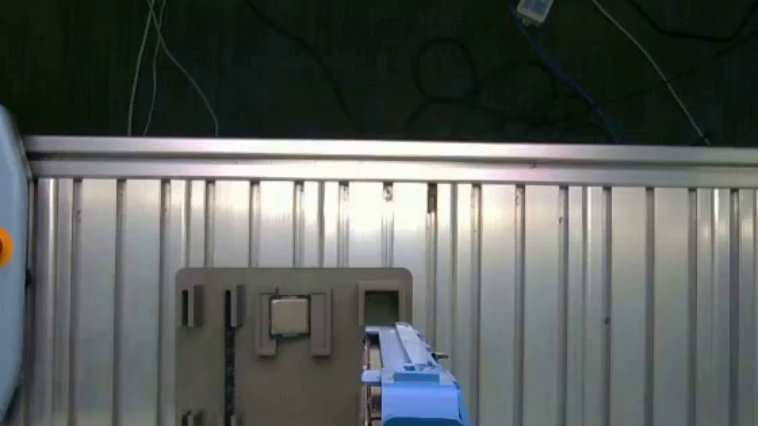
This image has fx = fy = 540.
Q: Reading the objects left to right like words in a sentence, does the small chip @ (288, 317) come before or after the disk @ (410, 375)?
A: before
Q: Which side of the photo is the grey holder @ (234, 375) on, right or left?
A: left
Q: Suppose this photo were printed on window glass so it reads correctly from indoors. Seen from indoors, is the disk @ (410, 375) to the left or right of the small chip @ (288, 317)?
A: right
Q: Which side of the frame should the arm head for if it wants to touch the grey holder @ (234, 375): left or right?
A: left
